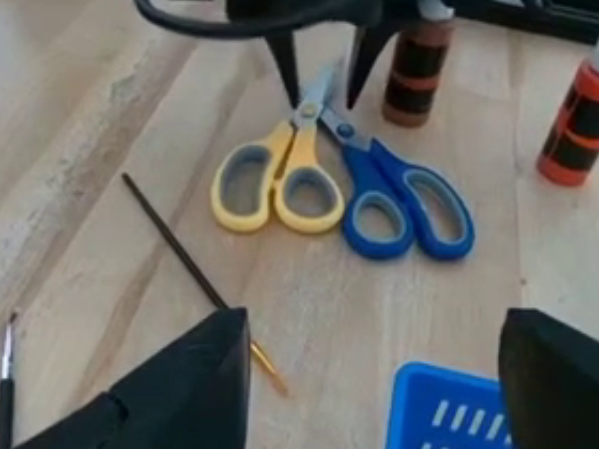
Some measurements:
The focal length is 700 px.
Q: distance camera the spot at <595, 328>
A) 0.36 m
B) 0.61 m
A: A)
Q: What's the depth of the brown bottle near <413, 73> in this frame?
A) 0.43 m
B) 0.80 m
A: A)
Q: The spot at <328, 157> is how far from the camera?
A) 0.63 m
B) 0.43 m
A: B)
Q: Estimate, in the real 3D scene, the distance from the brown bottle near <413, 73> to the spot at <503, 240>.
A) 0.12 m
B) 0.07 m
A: A)
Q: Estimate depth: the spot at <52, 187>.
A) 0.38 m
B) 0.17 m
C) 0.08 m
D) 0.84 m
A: A)
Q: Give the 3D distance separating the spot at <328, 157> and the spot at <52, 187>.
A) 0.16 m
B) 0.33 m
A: A)
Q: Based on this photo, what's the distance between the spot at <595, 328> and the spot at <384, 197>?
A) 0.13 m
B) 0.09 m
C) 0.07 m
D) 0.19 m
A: A)
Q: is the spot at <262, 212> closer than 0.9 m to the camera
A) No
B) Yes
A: B)
